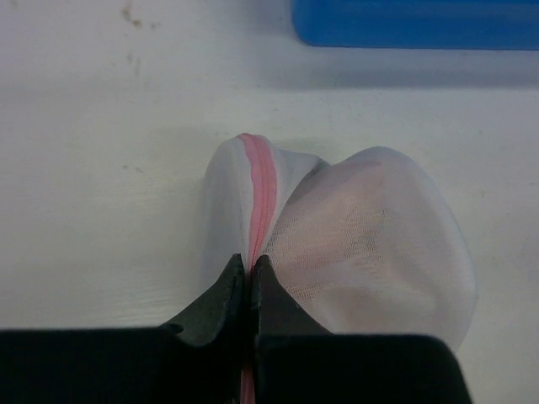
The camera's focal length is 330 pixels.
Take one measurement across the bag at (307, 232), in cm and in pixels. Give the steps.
Actual size ≈ 20.8 cm
Endpoints: (206, 219), (469, 254)
Apparent size = sqrt((469 - 206)^2 + (254 - 219)^2) = 265 px
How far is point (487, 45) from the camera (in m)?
0.33
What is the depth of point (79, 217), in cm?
28.4
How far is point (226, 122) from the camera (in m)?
0.31
